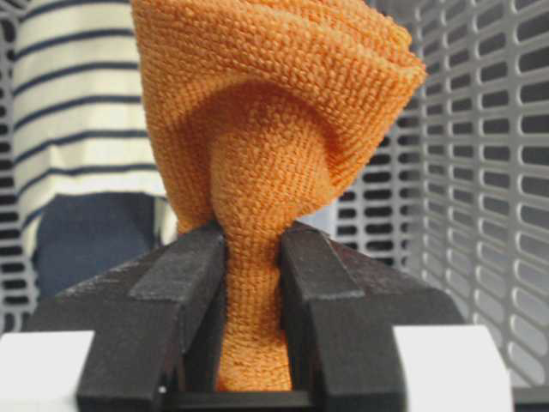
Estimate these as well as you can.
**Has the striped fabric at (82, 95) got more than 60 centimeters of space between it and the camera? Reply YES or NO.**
NO

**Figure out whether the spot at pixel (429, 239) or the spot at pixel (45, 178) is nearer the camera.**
the spot at pixel (45, 178)

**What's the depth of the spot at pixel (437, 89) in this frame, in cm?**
39.5 centimeters

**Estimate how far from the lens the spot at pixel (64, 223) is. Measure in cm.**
34.6 centimeters

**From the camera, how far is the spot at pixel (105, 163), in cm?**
32.3 centimeters

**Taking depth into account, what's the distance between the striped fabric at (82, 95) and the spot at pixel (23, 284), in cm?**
25.2 centimeters

